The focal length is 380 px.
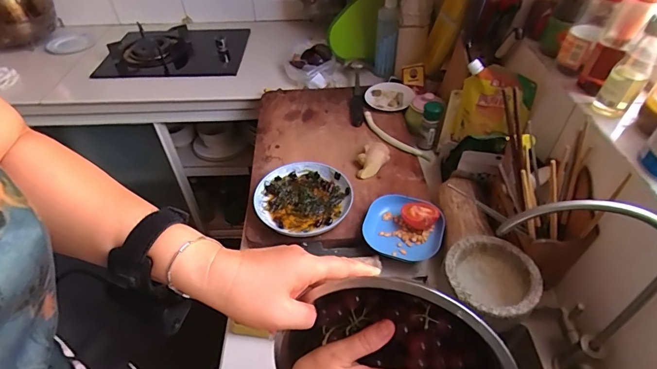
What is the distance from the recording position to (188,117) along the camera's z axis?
115.5 cm

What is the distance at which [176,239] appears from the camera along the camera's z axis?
0.297m

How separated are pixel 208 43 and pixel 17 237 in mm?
1142

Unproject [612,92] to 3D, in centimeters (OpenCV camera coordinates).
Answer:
(37.3, -12.1, 50.1)

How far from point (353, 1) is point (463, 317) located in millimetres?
1087

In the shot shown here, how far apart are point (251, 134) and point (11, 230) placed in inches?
43.54

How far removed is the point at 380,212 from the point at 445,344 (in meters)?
0.360

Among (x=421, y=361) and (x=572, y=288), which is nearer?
(x=421, y=361)

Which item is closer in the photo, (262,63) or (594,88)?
(594,88)

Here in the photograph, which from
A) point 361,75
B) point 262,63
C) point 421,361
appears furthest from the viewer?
point 262,63

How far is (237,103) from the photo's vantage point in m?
1.082

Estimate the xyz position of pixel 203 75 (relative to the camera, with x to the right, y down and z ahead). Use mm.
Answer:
(-380, -331, 1159)

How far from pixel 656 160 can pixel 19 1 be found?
5.283 feet

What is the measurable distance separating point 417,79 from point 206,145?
805 millimetres

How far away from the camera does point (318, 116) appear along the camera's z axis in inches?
36.09

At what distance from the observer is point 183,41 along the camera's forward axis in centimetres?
129.0

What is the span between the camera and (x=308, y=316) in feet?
1.028

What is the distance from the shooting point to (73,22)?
1.401 meters

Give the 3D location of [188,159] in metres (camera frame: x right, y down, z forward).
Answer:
(-0.521, -0.093, 1.417)

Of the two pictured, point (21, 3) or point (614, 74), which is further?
point (21, 3)

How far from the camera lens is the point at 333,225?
660 millimetres

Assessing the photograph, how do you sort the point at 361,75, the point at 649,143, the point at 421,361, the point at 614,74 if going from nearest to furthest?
the point at 421,361 → the point at 649,143 → the point at 614,74 → the point at 361,75

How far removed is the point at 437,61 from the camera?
98.2 cm
